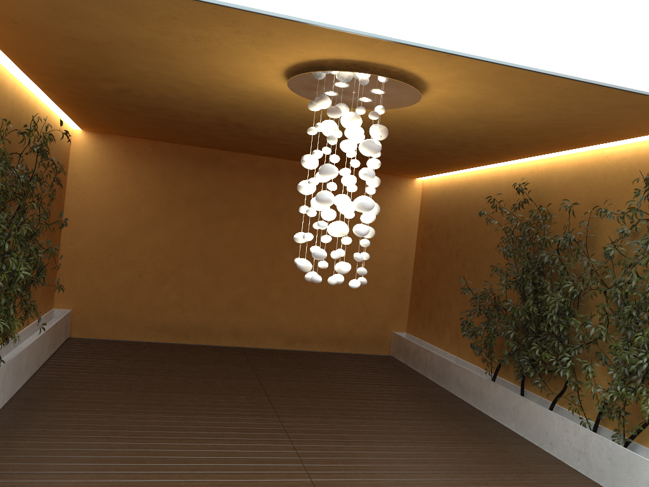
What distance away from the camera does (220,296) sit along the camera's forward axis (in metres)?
8.69

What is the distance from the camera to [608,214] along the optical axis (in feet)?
15.6

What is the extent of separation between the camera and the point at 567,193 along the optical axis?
233 inches

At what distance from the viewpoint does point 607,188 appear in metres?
5.37

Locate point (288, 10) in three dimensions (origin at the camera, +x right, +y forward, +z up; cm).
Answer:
(-20, 308, 128)

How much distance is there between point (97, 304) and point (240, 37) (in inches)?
234

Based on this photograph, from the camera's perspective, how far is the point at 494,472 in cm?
475

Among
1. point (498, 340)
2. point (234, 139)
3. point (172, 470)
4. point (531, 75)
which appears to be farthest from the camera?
point (234, 139)

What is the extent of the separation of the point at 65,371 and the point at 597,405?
18.2ft

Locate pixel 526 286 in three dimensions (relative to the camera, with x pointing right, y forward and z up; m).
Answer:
(2.12, 5.88, -0.45)

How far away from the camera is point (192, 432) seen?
4919mm

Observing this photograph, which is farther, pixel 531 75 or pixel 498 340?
pixel 498 340

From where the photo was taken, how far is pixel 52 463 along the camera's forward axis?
4009 millimetres

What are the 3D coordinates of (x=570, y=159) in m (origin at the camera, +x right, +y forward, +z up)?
(2.59, 5.92, 0.89)

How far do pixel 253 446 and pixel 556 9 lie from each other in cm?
397

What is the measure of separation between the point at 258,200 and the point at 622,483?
6.06 m

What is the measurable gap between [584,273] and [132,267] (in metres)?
6.12

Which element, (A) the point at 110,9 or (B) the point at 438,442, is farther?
(B) the point at 438,442

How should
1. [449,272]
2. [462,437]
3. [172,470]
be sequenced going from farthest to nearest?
1. [449,272]
2. [462,437]
3. [172,470]

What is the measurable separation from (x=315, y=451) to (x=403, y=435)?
107 centimetres

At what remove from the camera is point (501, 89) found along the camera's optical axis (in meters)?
3.95

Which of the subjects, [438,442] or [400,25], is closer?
[400,25]

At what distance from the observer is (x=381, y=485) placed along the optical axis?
4255 millimetres
